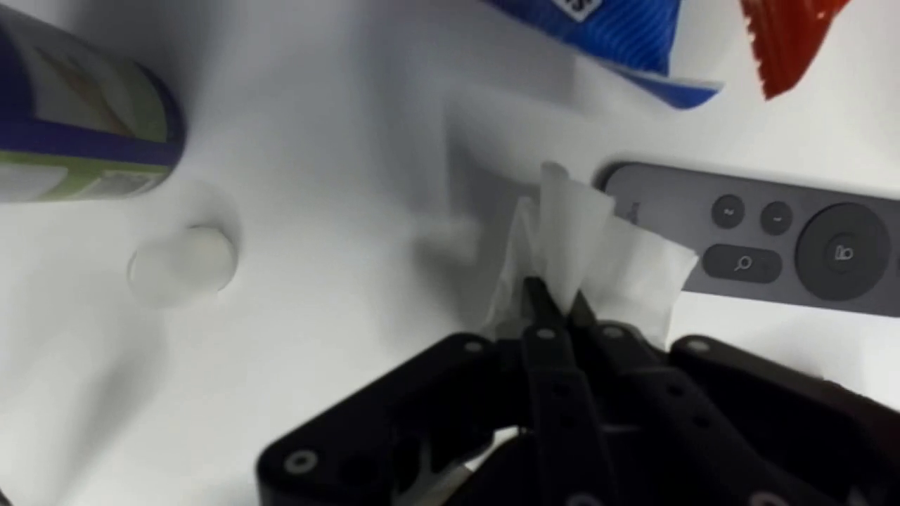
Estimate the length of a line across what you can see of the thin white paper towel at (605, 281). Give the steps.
Real span ≈ 5.9 cm
Endpoints: (507, 243), (672, 308)
Span in pixels = √((672 - 507)² + (308 - 243)²) = 177 px
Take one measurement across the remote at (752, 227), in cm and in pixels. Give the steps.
Real span ≈ 4.6 cm
Endpoints: (742, 297), (760, 181)
Span in pixels = √((760 - 742)² + (297 - 181)²) = 117 px
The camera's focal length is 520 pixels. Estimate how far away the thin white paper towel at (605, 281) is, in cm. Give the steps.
Depth = focal length × real span / span in pixels = 520 × 5.9 / 177 = 17.3 cm
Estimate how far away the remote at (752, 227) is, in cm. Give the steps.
Depth = focal length × real span / span in pixels = 520 × 4.6 / 117 = 20.4 cm
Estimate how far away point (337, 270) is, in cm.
20.1
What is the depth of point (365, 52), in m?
0.19
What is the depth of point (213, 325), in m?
0.20
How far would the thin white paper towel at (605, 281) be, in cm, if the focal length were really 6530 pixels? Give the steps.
Depth = focal length × real span / span in pixels = 6530 × 5.9 / 177 = 217.7 cm
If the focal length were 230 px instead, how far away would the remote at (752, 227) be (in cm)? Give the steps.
Depth = focal length × real span / span in pixels = 230 × 4.6 / 117 = 9.0 cm
